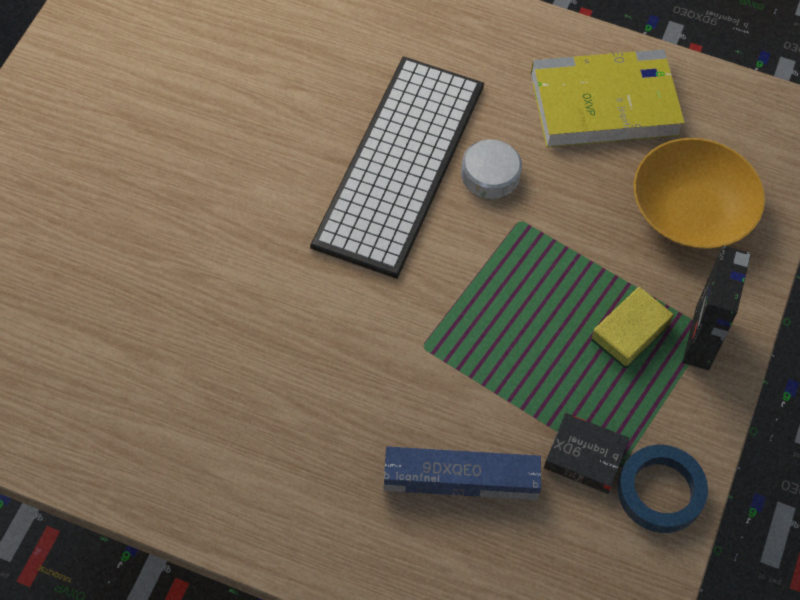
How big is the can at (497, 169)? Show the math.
True span ≈ 8.5 cm
Opposite edges: (461, 169), (521, 169)
Apparent span = 521 - 461 = 60 px
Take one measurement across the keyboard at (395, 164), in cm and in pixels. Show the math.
True span ≈ 13.0 cm
Opposite edges: (358, 148), (439, 184)
Apparent span = sqrt((439 - 358)^2 + (184 - 148)^2) = 89 px
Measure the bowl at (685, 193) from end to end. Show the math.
True span ≈ 18.1 cm
Opposite edges: (634, 193), (763, 193)
Apparent span = 763 - 634 = 129 px
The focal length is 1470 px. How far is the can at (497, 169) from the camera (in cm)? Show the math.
Depth = focal length * true span / apparent span = 1470 * 8.5 / 60 = 208.2 cm
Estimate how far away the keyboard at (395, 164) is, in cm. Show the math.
Depth = focal length * true span / apparent span = 1470 * 13.0 / 89 = 214.7 cm
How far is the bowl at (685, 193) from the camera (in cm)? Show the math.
Depth = focal length * true span / apparent span = 1470 * 18.1 / 129 = 206.3 cm
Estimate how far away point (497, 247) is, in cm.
204.8
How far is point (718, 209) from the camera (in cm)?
208.7
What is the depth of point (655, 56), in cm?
218.4
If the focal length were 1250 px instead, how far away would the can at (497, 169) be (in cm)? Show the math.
Depth = focal length * true span / apparent span = 1250 * 8.5 / 60 = 177.1 cm
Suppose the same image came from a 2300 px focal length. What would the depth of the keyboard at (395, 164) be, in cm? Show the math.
Depth = focal length * true span / apparent span = 2300 * 13.0 / 89 = 336.0 cm
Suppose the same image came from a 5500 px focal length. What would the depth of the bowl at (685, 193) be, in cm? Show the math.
Depth = focal length * true span / apparent span = 5500 * 18.1 / 129 = 771.7 cm
